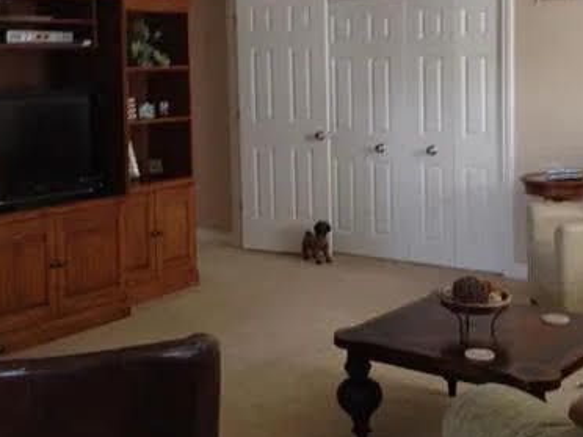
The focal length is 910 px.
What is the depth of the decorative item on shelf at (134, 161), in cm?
546.9
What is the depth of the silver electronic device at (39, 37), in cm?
484.4
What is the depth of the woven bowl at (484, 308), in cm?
328.1
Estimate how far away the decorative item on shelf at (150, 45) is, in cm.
563.3
